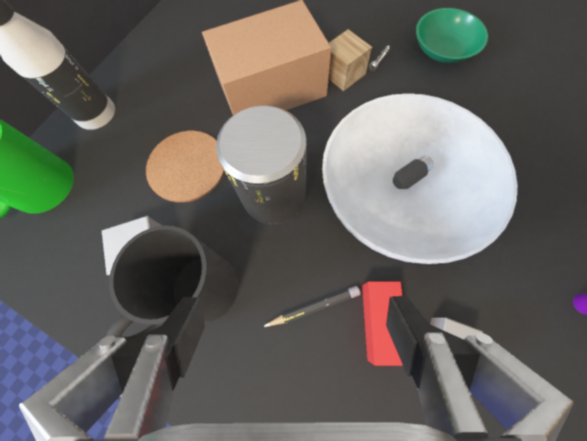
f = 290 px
Input: Determine the lateral and vertical displacement of the end effector required to align it with the plug in the tool frame. (Unit: mm)
Output: Right by 128 millimetres, up by 17 millimetres.
Input: Determine the lateral and vertical displacement of the end effector required to align it with the coaster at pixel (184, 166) in the tool frame. (Unit: mm)
Output: Left by 133 millimetres, up by 16 millimetres.
Input: Determine the lateral and vertical displacement of the end effector required to align it with the block at pixel (376, 322) in the tool frame. (Unit: mm)
Output: Right by 74 millimetres, down by 99 millimetres.
Input: Determine the lateral and vertical displacement of the end effector required to align it with the can at pixel (265, 162) in the tool frame. (Unit: mm)
Output: Left by 23 millimetres, up by 42 millimetres.
